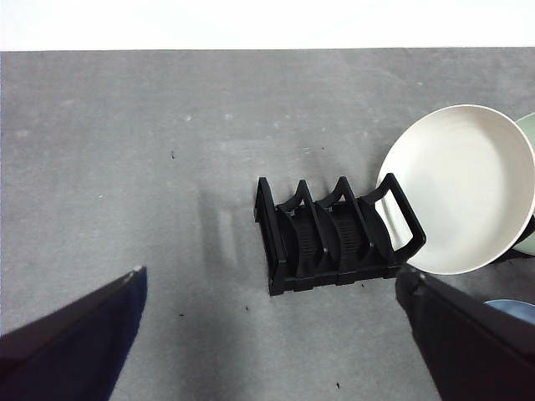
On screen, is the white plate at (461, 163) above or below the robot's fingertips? Above.
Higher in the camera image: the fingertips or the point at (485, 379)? The fingertips.
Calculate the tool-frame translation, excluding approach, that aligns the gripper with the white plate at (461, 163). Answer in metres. 0.227 metres right; 0.047 metres down.
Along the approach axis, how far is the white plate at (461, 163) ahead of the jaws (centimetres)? 33.4 centimetres.
